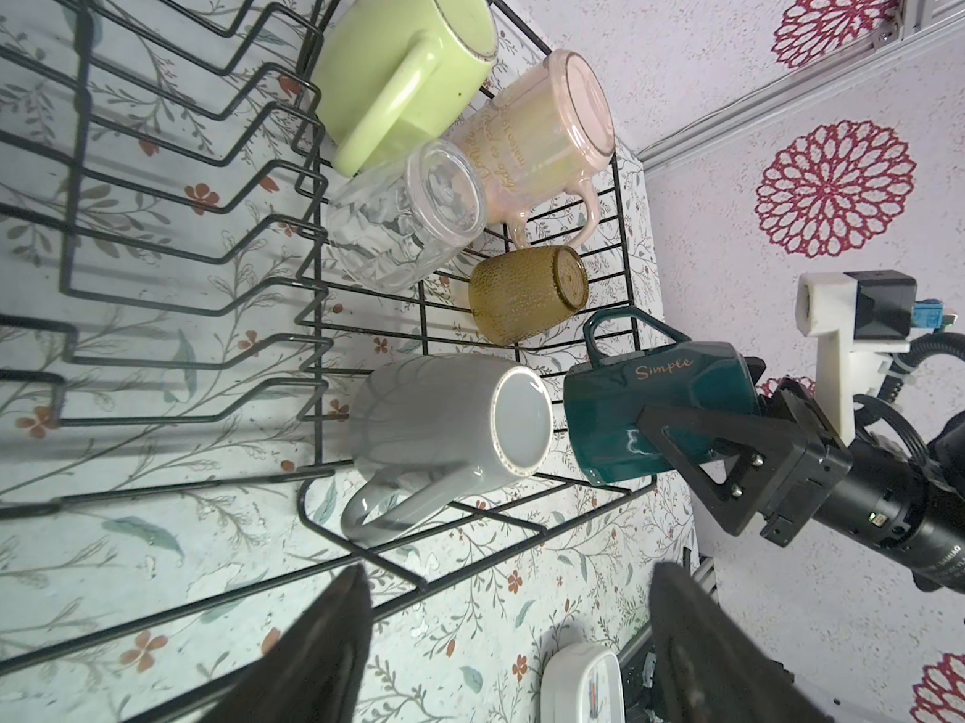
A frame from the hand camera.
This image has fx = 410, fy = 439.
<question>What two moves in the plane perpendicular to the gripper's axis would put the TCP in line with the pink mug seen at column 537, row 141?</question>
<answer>In the gripper frame, pointing the fingers straight at the pink mug seen at column 537, row 141 calls for a shift of 10 mm to the right and 79 mm up.</answer>
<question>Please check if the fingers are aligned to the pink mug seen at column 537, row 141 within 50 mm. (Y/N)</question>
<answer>N.</answer>
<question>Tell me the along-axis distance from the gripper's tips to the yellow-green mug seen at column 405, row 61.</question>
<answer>Around 192 mm to go.</answer>
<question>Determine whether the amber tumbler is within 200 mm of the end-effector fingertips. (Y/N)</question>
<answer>N.</answer>
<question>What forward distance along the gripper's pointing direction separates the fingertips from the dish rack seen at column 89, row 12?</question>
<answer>Still 187 mm.</answer>
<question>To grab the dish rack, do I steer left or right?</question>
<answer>I'd say left.</answer>
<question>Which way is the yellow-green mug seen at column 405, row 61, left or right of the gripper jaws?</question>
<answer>Left, no doubt.</answer>
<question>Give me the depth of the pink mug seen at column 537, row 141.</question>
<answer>The camera is 292 mm from the pink mug seen at column 537, row 141.</answer>
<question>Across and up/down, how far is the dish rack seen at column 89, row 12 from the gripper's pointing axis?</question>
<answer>To line the gripper up with the dish rack seen at column 89, row 12 in its own frame, it should move 211 mm to the left and 135 mm up.</answer>
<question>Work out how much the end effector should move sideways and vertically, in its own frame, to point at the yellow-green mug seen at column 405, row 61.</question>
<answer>The in-plane displacement from the gripper axis to the yellow-green mug seen at column 405, row 61 amounts to 60 mm to the left and 116 mm up.</answer>
